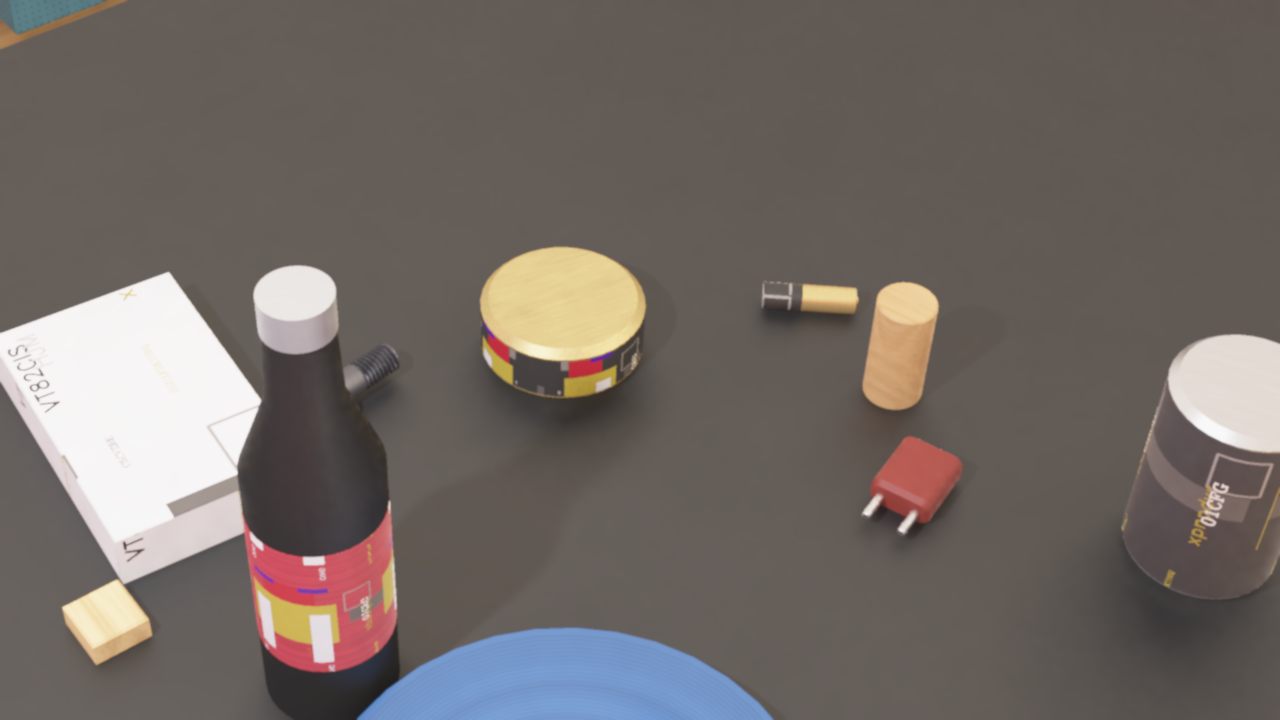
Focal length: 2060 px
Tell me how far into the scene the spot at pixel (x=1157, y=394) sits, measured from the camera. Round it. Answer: 42 inches.
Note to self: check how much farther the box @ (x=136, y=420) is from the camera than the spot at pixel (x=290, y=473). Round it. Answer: 7 inches.
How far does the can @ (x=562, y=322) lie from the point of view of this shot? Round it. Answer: 41 inches.
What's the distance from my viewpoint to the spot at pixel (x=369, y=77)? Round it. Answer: 49 inches.
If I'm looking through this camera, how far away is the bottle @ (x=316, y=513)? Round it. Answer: 32 inches.
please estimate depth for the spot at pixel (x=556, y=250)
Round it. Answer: 43 inches.
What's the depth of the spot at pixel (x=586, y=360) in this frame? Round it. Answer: 41 inches.
